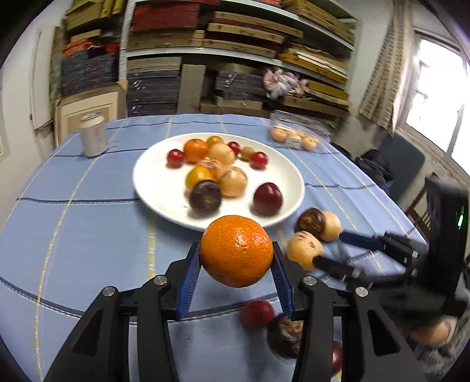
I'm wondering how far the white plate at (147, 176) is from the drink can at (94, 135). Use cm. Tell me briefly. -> roughly 19.7 centimeters
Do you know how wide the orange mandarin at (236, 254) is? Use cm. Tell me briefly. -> Maybe 4.7 centimeters.
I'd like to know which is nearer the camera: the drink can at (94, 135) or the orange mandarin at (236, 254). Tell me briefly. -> The orange mandarin, by the look of it.
